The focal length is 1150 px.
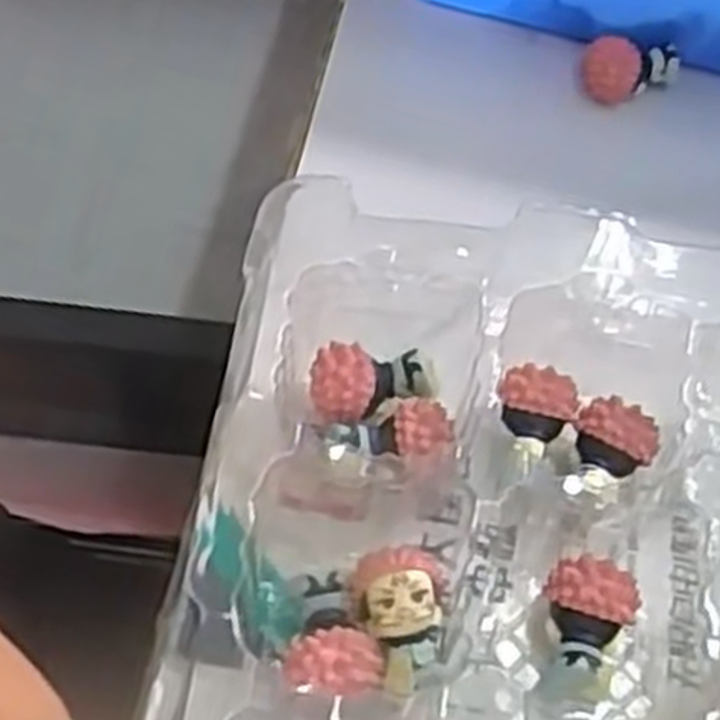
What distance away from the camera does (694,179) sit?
0.34m

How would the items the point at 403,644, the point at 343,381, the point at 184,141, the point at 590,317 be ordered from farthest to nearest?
the point at 184,141
the point at 590,317
the point at 343,381
the point at 403,644

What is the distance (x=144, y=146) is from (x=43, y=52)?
0.09 m

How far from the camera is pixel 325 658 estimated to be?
23.7cm

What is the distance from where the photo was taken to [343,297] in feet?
1.01

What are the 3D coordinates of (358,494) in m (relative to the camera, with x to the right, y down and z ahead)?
(0.000, 0.031, 0.274)

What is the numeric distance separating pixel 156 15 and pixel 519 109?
1.478 feet

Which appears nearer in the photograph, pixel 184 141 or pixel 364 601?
pixel 364 601

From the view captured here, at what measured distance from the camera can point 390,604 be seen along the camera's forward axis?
0.797 ft

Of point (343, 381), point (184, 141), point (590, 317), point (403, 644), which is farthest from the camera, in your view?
point (184, 141)

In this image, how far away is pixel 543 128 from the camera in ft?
1.14

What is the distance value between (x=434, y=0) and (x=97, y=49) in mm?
425

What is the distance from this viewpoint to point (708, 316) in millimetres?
302

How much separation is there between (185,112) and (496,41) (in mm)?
395

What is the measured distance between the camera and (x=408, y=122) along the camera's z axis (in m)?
0.34

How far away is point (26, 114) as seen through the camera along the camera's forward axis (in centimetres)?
74.1

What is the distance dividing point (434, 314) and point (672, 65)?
0.394 ft

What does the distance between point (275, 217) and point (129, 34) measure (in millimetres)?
519

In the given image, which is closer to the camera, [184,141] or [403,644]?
[403,644]

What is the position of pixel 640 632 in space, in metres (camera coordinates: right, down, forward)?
(0.063, 0.061, 0.261)

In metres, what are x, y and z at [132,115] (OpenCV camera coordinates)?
(-0.145, -0.157, 0.734)

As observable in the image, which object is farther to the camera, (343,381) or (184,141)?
(184,141)

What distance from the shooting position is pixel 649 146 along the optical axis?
1.144ft
